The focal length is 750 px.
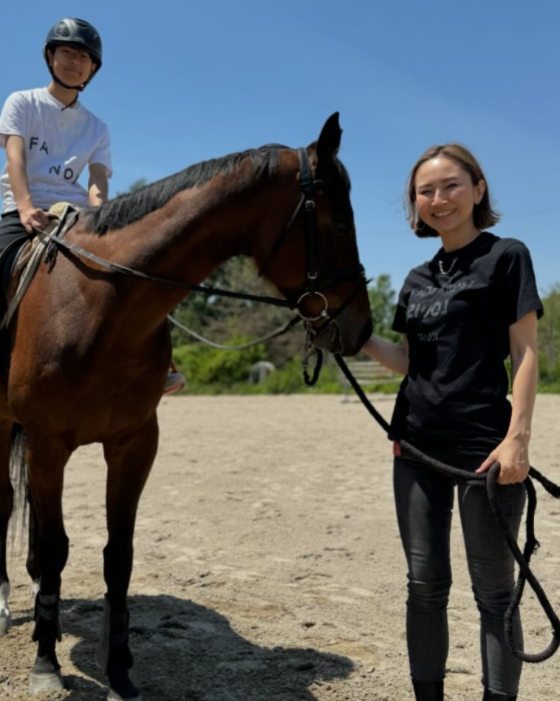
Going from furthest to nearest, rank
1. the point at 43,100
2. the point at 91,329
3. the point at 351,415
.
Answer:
the point at 351,415 > the point at 43,100 > the point at 91,329

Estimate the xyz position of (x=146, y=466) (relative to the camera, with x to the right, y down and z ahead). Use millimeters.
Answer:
(-634, 549, 3551)

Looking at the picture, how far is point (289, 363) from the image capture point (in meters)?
29.5

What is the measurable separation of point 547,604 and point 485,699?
414 mm

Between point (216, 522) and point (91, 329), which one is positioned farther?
point (216, 522)

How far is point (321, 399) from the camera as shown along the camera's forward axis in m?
22.0

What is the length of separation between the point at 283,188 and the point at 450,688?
229cm

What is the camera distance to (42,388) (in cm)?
320

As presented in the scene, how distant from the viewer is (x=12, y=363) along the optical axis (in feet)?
11.3

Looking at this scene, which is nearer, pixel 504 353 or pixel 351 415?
pixel 504 353

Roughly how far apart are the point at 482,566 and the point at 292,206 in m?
1.44

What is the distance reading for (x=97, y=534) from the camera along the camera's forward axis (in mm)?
6281

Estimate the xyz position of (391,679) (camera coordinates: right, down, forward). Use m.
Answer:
(0.50, 1.49, 3.55)

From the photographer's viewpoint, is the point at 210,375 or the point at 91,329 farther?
the point at 210,375

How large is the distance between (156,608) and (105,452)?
1506 millimetres

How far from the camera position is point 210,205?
2.95 meters

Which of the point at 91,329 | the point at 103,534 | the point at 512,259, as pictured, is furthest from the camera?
the point at 103,534

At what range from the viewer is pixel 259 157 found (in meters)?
2.92

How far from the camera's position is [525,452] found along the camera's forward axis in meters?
2.55

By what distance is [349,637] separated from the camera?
4094mm

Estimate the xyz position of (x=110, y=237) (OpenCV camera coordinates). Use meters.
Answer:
(-0.74, -0.50, 3.23)

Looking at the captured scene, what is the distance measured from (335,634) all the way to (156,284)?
7.31 ft

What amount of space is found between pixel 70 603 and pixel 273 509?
292 centimetres
